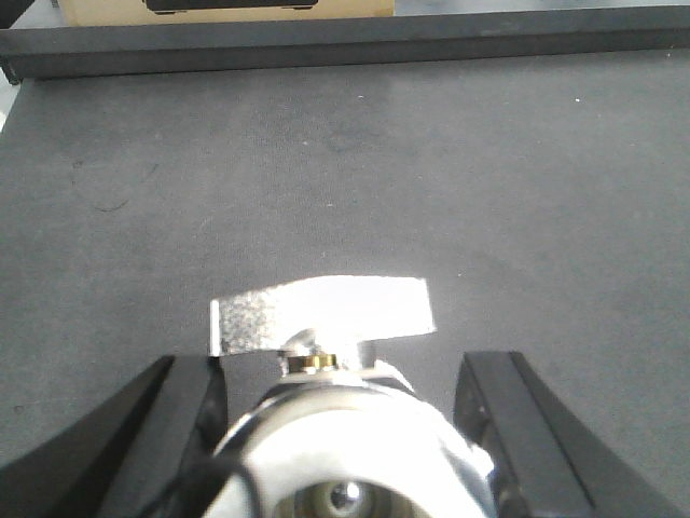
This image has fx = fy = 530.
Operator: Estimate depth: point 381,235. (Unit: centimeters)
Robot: 62.3 centimeters from the camera.
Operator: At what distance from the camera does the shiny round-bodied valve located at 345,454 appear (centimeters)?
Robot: Somewhere near 8.3 centimeters.
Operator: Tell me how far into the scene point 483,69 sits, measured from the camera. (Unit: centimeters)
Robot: Estimated at 84.4 centimeters.
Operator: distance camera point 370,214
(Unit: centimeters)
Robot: About 64.6 centimeters.
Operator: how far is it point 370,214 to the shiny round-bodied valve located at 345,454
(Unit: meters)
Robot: Roughly 0.568 meters in a straight line.
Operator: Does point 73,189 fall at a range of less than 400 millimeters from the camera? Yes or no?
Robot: no
